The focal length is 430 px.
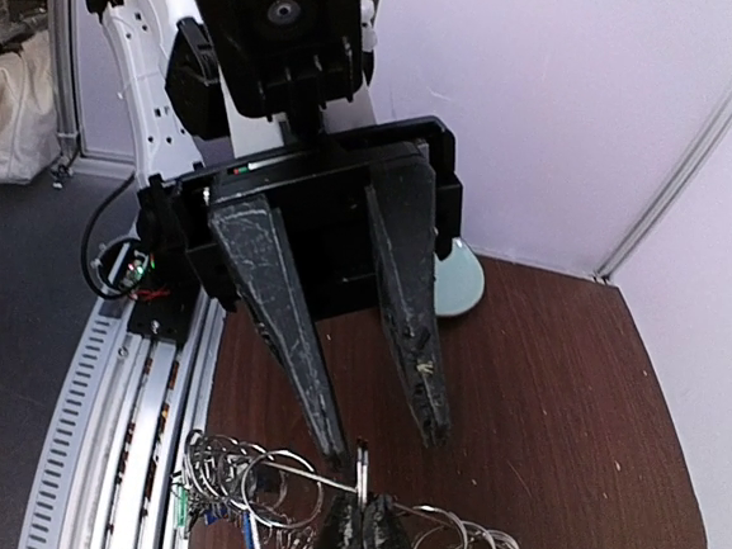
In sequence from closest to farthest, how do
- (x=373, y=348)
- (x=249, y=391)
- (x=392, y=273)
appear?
(x=392, y=273) → (x=249, y=391) → (x=373, y=348)

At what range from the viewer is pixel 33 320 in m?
0.38

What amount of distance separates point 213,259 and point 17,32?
3.824 feet

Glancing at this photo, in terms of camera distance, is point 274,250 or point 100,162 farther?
point 100,162

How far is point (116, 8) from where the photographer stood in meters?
0.31

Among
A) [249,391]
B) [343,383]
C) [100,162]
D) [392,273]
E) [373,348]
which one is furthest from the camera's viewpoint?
[100,162]

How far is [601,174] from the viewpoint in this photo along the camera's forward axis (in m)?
0.65

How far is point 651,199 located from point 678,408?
384 millimetres

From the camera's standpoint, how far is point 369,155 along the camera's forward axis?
13.6 centimetres

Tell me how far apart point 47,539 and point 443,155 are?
16.77 inches

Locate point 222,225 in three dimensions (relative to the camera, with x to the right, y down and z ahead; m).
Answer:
(-0.042, -0.015, 0.123)

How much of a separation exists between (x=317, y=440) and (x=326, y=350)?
39.1cm

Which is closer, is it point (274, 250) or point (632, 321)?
point (274, 250)

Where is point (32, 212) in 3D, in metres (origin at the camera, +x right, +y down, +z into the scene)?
(-0.465, -0.089, 0.473)

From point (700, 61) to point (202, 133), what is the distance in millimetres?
719

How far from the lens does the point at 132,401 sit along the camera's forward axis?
14.71 inches

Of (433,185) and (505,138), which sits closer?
(433,185)

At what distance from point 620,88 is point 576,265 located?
0.39 meters

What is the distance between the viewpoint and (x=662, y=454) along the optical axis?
1.676 ft

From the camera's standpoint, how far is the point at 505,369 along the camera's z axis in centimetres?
54.0

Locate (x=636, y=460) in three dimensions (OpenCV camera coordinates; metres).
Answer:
(0.388, 0.264, 0.493)

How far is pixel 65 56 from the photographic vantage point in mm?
447

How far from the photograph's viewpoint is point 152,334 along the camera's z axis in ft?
1.38
